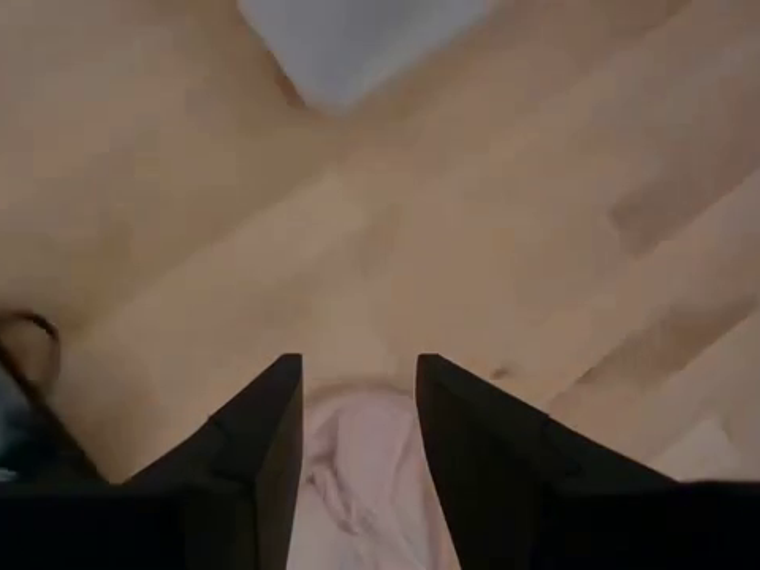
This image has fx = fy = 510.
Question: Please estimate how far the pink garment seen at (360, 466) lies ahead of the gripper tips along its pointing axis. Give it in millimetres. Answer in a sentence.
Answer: Measured along the approach axis, the fingertips are short of the pink garment seen at (360, 466) by 183 mm.

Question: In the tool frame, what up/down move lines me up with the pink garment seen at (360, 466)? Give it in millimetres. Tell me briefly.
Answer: It's 171 mm down in the gripper's frame.

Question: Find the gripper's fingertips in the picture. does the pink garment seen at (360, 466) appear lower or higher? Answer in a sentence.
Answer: In the picture, the pink garment seen at (360, 466) appears lower than the gripper's fingertips.

